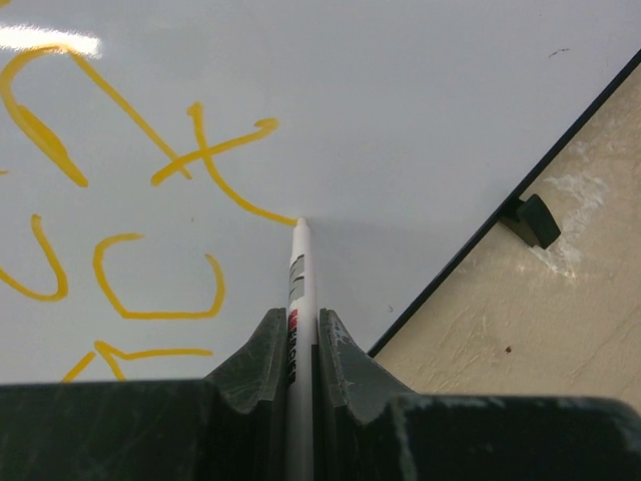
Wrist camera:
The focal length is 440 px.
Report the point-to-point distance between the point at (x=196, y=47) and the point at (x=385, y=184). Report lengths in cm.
approximately 9.9 cm
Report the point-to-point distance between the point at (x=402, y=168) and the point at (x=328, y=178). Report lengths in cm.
approximately 3.6 cm
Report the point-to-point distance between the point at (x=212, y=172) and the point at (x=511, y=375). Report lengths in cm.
approximately 19.8 cm
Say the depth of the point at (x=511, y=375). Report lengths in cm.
approximately 24.9 cm
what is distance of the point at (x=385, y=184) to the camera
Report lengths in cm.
approximately 20.4 cm
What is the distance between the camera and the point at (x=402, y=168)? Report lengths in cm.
approximately 20.2 cm
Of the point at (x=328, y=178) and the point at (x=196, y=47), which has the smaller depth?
the point at (x=196, y=47)
